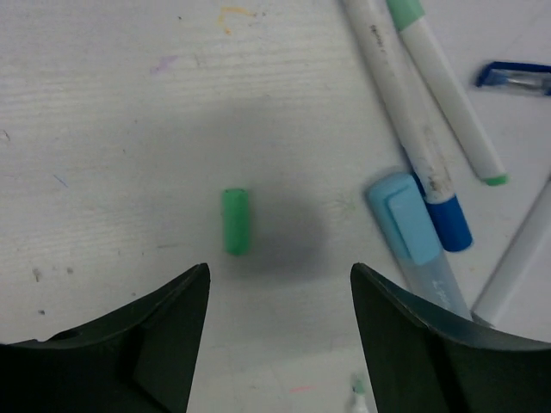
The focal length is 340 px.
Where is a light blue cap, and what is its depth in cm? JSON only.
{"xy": [394, 198], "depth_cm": 15.9}
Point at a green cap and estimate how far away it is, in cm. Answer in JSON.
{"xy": [405, 17], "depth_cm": 14.2}
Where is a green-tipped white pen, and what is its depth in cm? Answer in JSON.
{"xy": [424, 47], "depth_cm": 14.7}
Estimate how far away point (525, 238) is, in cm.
18.8
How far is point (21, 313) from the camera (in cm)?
16.4
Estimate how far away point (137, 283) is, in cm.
16.8
